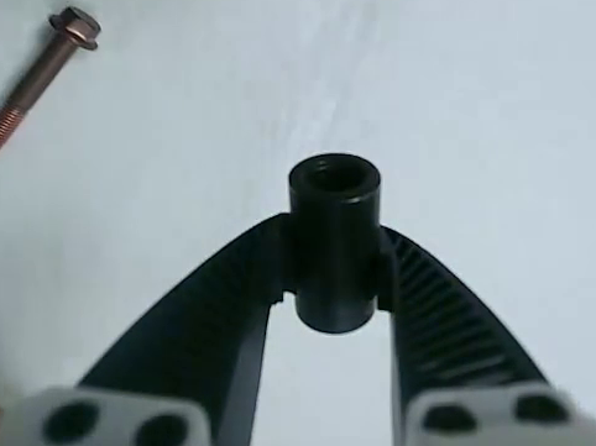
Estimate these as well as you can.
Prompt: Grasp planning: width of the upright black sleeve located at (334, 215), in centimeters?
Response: 2.0

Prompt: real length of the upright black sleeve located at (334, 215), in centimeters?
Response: 4.2

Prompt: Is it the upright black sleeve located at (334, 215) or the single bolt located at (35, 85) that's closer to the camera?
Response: upright black sleeve

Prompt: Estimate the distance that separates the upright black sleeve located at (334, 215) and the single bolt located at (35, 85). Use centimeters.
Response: 16.7

